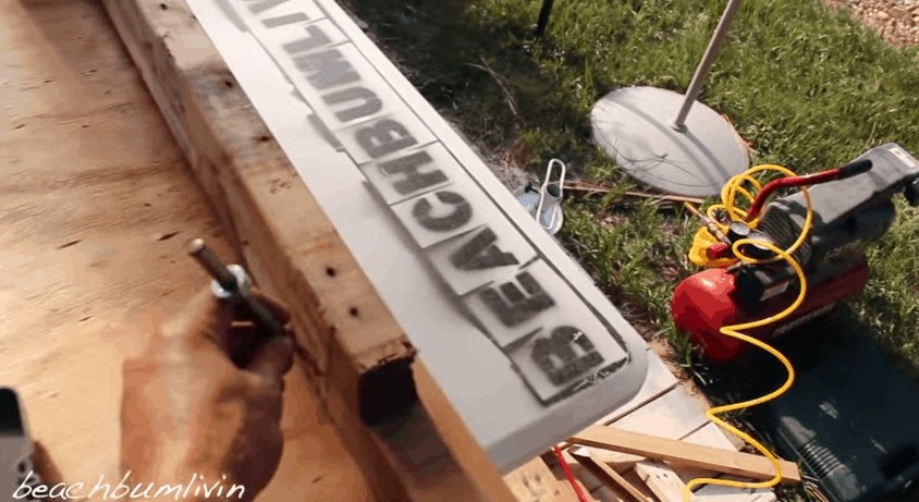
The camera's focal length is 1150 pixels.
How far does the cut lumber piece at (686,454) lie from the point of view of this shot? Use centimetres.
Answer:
About 239.9 cm.
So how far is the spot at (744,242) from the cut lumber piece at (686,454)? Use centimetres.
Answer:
I'd say 46.9 cm.
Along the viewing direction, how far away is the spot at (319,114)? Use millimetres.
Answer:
2230 mm or so.
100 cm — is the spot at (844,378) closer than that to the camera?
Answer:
No
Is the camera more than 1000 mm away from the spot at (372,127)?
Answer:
Yes
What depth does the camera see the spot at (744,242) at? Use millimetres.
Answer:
About 2464 mm from the camera.
